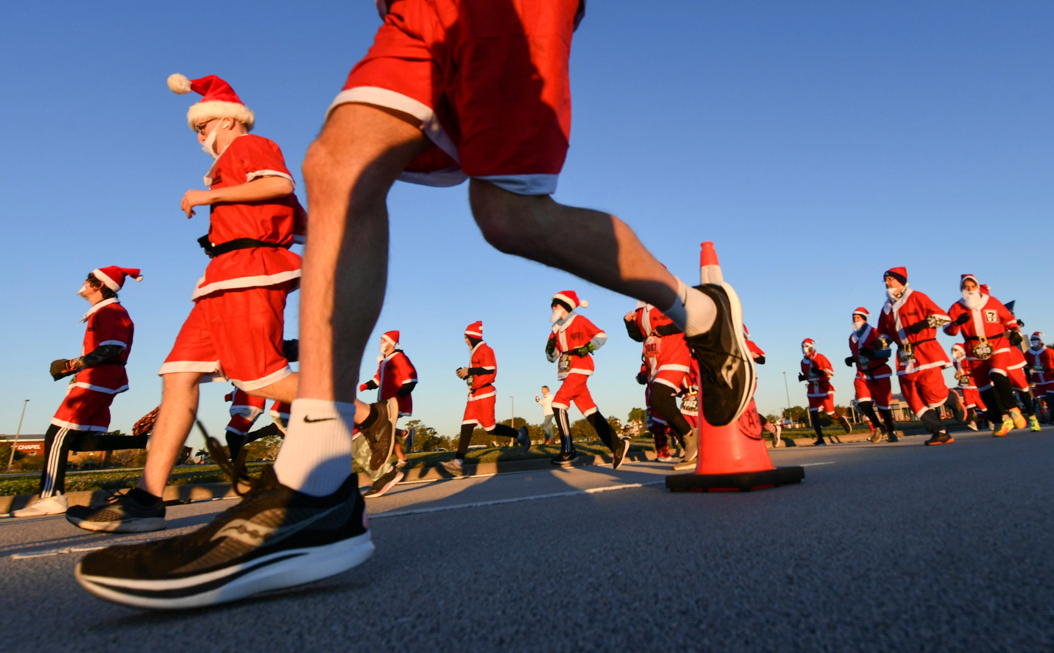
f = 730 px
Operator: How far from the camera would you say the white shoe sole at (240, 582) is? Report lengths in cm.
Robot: 85.5cm.
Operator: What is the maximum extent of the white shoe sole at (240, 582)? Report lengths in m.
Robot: 0.339m.
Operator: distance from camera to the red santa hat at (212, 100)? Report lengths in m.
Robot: 2.367m.
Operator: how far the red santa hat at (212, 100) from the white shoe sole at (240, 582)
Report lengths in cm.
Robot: 195.2cm.
